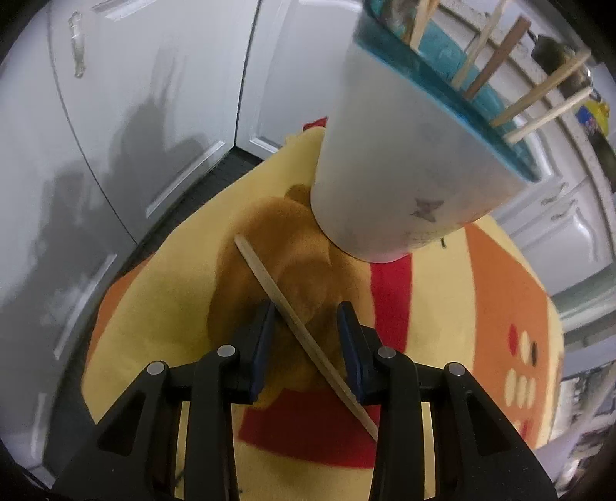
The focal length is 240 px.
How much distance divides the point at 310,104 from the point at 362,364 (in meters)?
0.612

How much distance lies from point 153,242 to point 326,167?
0.629 m

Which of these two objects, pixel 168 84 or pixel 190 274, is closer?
pixel 190 274

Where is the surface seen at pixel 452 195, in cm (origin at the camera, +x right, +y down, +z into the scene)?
(5.8, -2.2, 7.7)

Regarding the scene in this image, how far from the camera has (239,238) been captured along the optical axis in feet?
0.450

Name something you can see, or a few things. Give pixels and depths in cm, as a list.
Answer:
- single wooden chopstick (304,332): 12.4 cm

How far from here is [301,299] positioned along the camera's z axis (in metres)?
0.132

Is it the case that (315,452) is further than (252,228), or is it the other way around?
(252,228)

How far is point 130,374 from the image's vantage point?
0.085m

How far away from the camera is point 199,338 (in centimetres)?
10.6

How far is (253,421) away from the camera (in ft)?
0.314

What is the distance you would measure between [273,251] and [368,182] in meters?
0.069

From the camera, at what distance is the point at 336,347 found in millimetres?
125

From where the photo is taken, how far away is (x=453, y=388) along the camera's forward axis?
0.057 meters

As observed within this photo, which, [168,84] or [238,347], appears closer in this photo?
[238,347]

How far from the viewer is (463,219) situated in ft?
0.296

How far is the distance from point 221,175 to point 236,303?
2.343ft

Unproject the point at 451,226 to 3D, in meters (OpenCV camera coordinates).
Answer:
(0.071, -0.012, 0.098)
